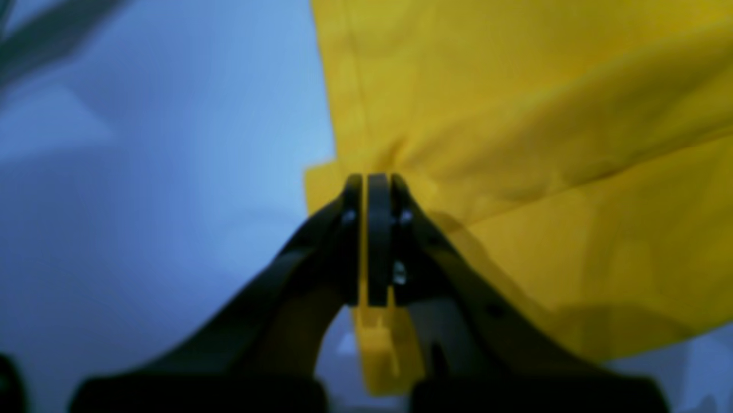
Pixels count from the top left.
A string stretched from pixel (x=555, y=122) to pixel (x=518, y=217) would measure 46 millimeters.
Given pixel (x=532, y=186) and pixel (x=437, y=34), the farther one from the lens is pixel (x=437, y=34).
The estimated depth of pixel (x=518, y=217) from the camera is 144 millimeters.
